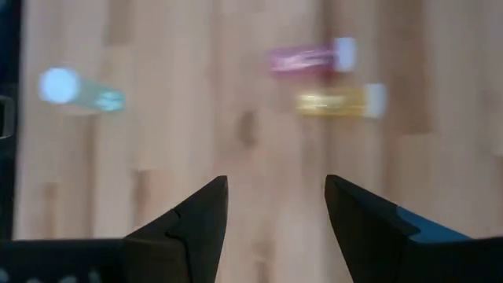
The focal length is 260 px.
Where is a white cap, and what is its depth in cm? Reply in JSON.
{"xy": [60, 79], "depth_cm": 19.5}
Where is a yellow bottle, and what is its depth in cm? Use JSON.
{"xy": [358, 101], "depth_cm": 20.8}
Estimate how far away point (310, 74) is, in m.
0.220
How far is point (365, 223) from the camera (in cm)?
7.5
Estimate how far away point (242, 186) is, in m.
0.225
